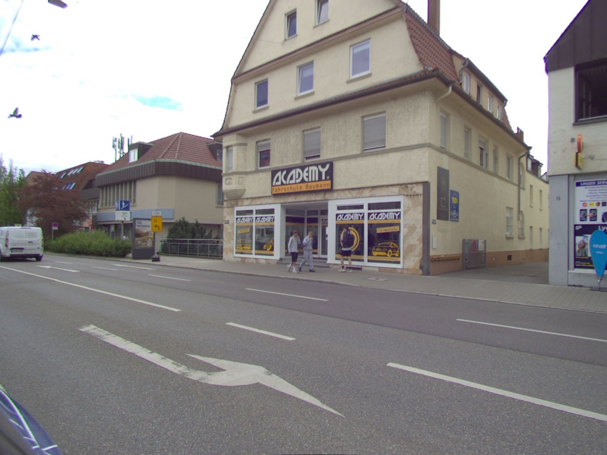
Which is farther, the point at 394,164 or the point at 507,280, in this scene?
the point at 394,164

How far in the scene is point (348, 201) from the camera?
52.8ft

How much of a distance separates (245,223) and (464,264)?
11292 millimetres

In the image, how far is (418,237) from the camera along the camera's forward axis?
1383 cm

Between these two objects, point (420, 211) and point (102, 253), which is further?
point (102, 253)

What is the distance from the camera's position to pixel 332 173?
16.6 meters

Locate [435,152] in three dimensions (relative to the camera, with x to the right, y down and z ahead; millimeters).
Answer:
(5005, -2739, 14076)

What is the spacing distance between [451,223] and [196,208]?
2644cm

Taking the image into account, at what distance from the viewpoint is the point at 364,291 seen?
10.8 metres

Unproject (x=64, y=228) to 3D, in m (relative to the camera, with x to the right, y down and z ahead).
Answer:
(-23.43, 0.12, 38.27)

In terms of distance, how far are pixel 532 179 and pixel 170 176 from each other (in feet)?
96.0

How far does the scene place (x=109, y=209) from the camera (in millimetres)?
41883

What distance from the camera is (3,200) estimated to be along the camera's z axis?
6358 cm

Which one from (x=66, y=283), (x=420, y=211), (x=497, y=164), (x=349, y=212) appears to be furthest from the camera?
(x=497, y=164)

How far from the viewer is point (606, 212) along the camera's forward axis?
10.2 metres

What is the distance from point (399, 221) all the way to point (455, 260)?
3.16 metres

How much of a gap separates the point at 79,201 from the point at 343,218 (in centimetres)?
3803

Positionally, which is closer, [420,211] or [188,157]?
[420,211]

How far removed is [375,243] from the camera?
1598cm

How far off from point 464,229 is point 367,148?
547 cm

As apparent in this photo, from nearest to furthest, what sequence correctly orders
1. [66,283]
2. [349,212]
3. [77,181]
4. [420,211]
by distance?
1. [66,283]
2. [420,211]
3. [349,212]
4. [77,181]

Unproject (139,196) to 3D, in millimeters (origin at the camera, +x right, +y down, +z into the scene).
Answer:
(-15745, -2884, 37095)

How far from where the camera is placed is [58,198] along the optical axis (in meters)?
40.1
